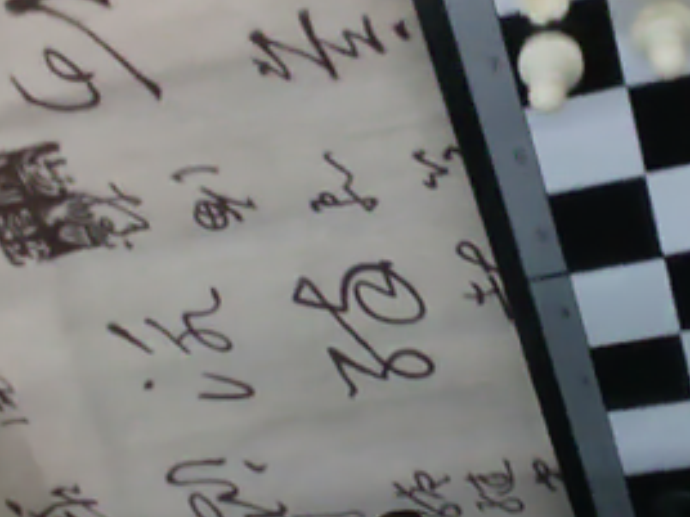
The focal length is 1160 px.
closer one? the point at (387, 122) / the point at (287, 371)
Answer:
point at (387, 122)
Report the depth value at the point at (189, 191). (in cm)
Answer:
29.3
From the camera, how far is the point at (256, 412) in cm?
Answer:
33.3
Estimate the camera's range to the point at (335, 361). (in cm)
Answer:
31.7
What's the depth of the point at (361, 304) in this frame in cm?
Answer:
30.6
Please report the distance between the lens and the point at (225, 163). (in cm)
Answer:
28.6
